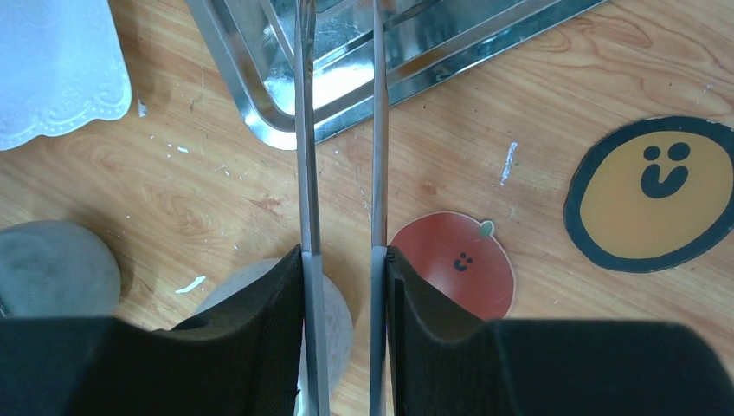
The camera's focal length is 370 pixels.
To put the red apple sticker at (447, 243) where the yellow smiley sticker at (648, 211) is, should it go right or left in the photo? Right
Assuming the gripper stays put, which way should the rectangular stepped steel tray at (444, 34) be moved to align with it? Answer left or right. Left
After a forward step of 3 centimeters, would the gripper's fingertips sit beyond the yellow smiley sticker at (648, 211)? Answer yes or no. No
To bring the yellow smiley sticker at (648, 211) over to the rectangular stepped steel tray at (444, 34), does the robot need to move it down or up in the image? Up
